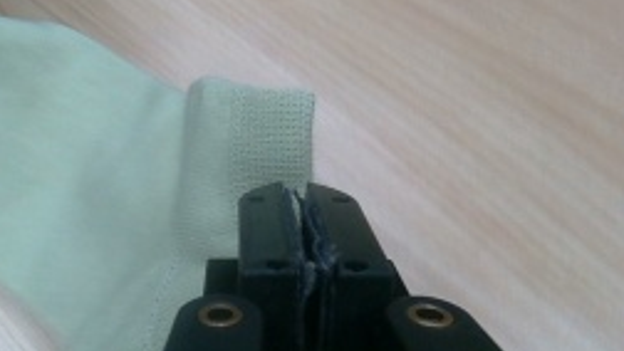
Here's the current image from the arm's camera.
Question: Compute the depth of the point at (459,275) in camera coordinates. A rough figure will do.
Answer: 18 cm

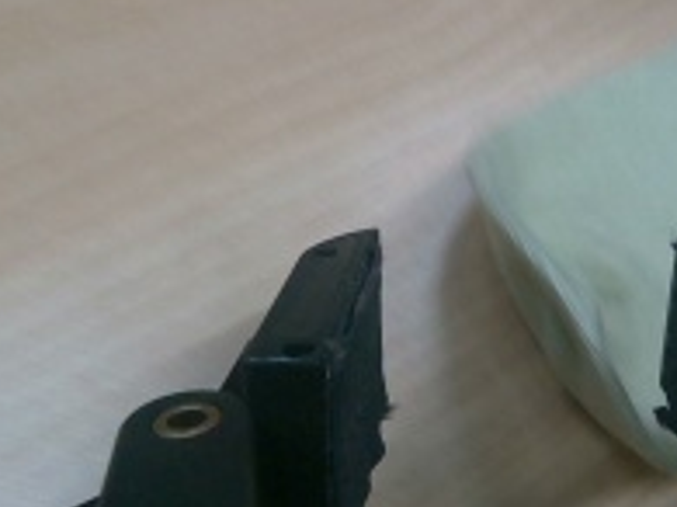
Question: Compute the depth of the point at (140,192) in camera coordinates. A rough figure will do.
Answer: 14 cm

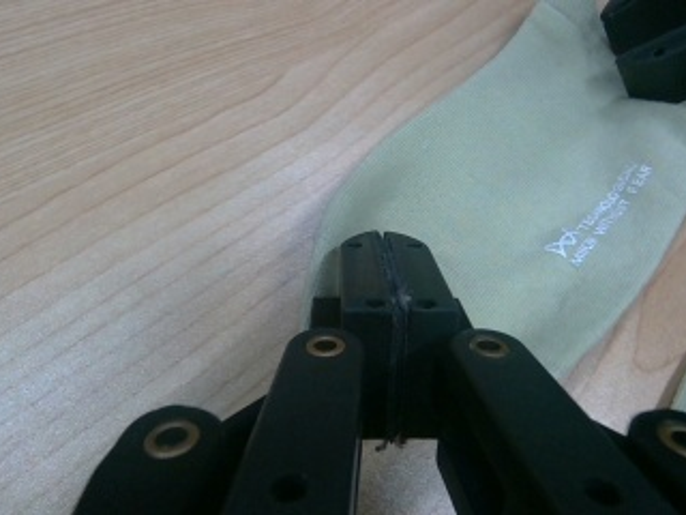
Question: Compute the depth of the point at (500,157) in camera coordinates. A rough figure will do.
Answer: 14 cm

